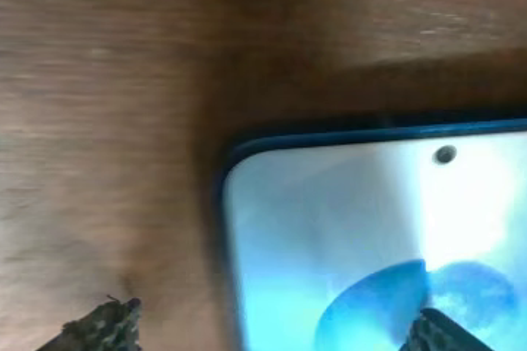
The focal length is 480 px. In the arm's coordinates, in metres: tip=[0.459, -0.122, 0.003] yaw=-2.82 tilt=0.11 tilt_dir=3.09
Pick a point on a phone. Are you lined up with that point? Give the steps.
Phone: pixel (457, 218)
Where the gripper would land: (275, 329)
Gap right in the picture ≈ 0.032 m
Gap up in the picture ≈ 0.027 m
Picture right, in the arm's axes = (cos(yaw), sin(yaw)) = (cos(-2.82), sin(-2.82)) = (-0.949, -0.316)
Picture up, in the arm's axes = (-sin(yaw), cos(yaw)) = (0.316, -0.949)
Move = gap right × picture right + gap up × picture up = 0.032 × (-0.949, -0.316) + 0.027 × (0.316, -0.949) = (-0.022, -0.036) m
New position = tip + move = (0.459, -0.122) + (-0.022, -0.036) = (0.437, -0.158) m
Length of the move = √((-0.022)² + (-0.036)²) = 0.042 m
Lined up (within 0.02 m)? 0.042 ≥ 0.02, so no
